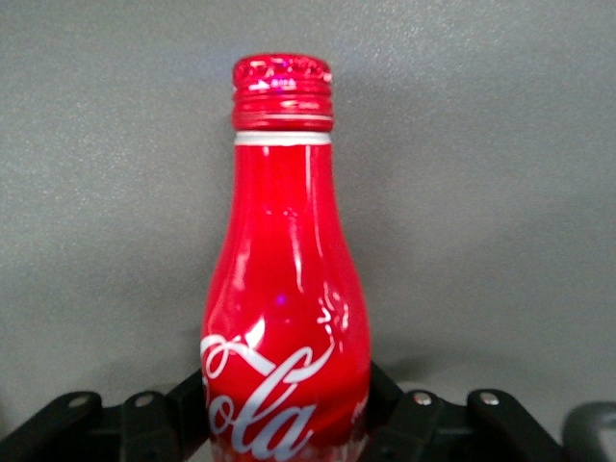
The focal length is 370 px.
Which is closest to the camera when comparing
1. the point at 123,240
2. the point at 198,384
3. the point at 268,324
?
the point at 268,324

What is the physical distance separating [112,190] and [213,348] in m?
0.08

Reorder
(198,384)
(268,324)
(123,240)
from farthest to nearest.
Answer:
1. (123,240)
2. (198,384)
3. (268,324)

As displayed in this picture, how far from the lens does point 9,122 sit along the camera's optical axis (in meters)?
0.13

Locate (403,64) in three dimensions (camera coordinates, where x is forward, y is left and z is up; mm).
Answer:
(132, -33, 59)

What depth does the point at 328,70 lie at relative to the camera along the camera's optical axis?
0.321 ft

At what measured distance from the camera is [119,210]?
13.8cm

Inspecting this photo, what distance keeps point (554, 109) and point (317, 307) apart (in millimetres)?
119

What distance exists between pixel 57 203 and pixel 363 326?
12.0 cm

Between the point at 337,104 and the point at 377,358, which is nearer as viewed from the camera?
the point at 337,104

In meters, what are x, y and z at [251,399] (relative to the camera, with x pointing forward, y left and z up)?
(0.092, 0.015, -0.042)

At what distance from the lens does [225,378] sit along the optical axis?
0.308ft

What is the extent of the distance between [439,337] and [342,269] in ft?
0.25

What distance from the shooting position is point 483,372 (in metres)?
0.16

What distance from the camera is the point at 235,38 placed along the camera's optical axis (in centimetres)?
12.8

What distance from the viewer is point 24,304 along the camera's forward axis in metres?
0.14

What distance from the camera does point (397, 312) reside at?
151 millimetres

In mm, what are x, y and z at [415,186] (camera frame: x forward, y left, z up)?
(141, -39, 17)

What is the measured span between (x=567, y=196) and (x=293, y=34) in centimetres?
12.1

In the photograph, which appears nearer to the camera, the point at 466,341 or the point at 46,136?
the point at 46,136

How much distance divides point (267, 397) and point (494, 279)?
4.16 inches

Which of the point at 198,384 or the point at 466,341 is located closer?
the point at 198,384

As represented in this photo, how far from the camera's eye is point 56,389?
152 millimetres
